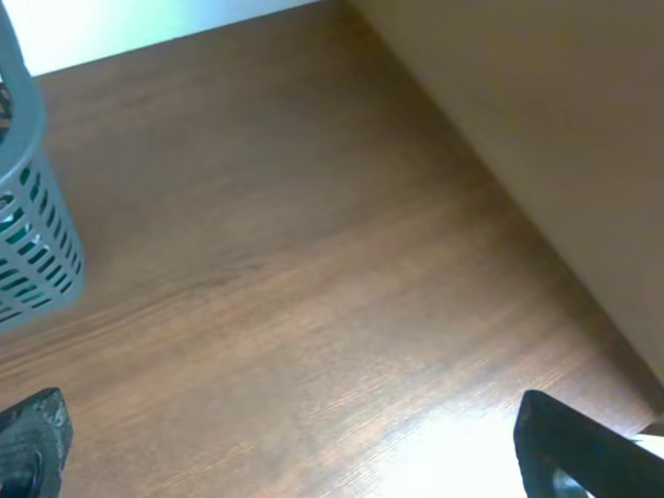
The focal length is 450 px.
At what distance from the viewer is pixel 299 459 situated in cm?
46.9

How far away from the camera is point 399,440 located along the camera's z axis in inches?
19.58

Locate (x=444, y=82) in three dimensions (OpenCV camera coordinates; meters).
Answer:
(0.172, -0.257, 0.706)

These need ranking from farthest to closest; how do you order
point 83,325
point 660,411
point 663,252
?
point 660,411 → point 663,252 → point 83,325

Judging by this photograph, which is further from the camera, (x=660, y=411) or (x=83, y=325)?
(x=660, y=411)

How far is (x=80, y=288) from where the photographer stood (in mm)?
493

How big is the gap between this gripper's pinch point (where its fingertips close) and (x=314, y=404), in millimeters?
425

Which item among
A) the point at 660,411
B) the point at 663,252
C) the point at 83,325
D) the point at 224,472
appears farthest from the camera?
the point at 660,411

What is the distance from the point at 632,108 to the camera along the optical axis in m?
0.495

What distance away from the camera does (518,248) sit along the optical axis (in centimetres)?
63.9

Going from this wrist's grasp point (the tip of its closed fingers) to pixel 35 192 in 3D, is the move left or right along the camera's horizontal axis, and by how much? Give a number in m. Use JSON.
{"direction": "left", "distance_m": 0.223}

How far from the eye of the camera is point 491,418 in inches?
20.78

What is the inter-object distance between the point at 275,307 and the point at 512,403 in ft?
0.975

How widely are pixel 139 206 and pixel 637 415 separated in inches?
26.04

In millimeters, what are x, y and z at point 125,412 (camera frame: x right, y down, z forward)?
(-218, 173, 455)

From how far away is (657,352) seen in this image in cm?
57.9

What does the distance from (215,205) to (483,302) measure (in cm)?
36.9

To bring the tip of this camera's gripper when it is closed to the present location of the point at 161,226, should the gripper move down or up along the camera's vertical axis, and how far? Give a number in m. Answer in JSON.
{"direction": "up", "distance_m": 0.064}

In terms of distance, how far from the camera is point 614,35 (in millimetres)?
481

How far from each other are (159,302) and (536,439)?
1.603 feet

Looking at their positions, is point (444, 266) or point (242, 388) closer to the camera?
point (242, 388)

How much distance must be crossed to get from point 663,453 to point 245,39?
80.4 centimetres

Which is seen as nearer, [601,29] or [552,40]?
[601,29]

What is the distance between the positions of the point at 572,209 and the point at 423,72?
12.31 inches

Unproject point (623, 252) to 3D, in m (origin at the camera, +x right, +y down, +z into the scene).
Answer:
(0.347, 0.004, 0.567)

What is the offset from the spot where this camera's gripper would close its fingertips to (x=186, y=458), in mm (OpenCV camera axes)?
(-142, 181, 354)

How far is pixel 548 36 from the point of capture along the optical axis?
540 mm
